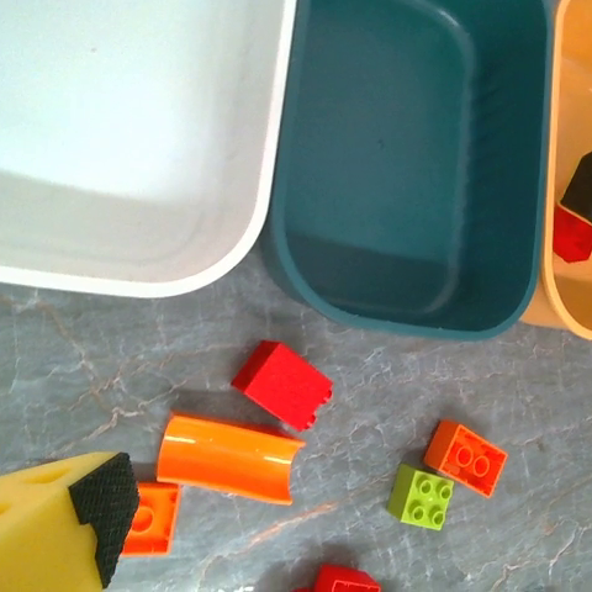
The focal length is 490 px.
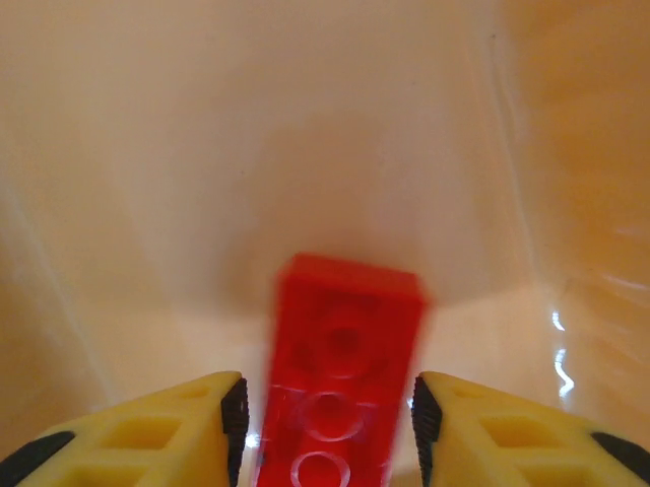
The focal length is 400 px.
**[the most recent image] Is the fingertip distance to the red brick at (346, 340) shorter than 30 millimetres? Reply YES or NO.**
YES.

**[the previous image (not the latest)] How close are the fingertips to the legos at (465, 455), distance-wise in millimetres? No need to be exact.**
Around 242 millimetres.

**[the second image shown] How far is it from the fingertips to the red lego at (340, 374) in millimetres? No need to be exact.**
Around 10 millimetres.

